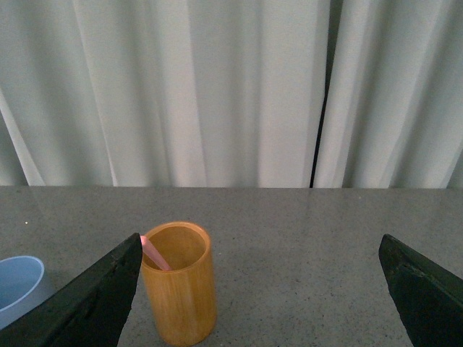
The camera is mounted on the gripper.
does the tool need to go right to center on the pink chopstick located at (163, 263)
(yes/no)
no
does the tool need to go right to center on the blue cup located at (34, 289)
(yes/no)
no
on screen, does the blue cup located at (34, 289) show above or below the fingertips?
below
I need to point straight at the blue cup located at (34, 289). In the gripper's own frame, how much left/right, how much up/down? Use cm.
left: 20.4; down: 16.8
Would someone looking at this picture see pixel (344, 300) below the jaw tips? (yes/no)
yes
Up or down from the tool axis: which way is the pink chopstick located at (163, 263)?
down
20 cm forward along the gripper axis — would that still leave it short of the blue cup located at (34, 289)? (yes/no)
no
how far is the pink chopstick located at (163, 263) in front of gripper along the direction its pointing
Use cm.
11.0
